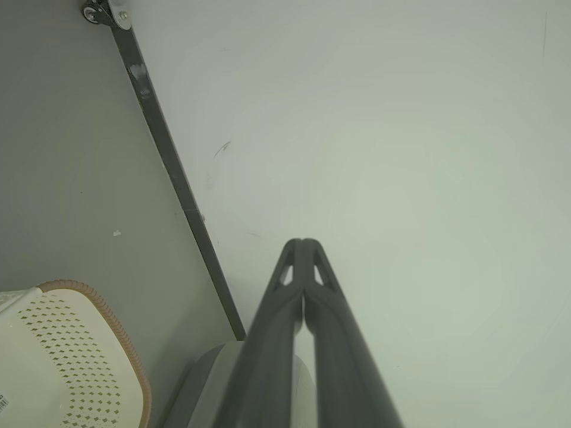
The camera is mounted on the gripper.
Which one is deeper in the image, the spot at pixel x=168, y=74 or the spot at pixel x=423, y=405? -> spot at pixel x=423, y=405
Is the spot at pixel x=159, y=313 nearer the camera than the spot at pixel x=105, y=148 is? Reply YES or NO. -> NO
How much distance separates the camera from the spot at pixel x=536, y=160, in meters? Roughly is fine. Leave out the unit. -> 0.57
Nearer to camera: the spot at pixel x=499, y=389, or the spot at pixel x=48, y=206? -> spot at pixel x=48, y=206
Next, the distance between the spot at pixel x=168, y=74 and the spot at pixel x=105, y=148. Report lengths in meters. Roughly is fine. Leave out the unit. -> 0.23
